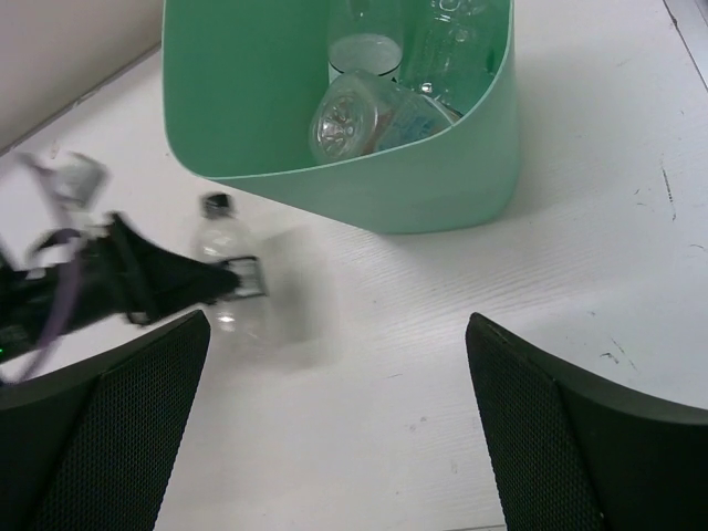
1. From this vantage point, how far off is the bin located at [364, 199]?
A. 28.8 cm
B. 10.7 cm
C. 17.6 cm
A
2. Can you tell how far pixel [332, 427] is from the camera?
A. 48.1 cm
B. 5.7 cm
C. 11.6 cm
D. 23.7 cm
A
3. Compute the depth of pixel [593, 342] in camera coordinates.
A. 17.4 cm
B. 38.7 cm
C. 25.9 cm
B
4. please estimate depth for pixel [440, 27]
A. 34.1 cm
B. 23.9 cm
A
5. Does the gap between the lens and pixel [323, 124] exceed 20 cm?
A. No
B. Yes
B
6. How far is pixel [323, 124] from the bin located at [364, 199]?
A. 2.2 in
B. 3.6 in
A
